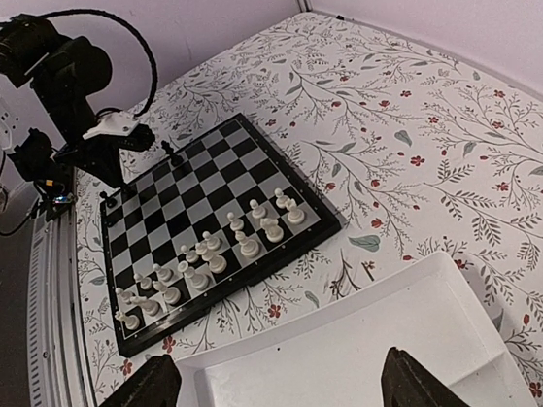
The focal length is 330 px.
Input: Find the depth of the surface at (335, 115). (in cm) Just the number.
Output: 46.7
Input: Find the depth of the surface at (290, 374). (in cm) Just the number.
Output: 26.4
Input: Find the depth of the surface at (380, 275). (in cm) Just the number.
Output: 29.7
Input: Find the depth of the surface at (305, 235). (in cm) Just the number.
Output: 33.5
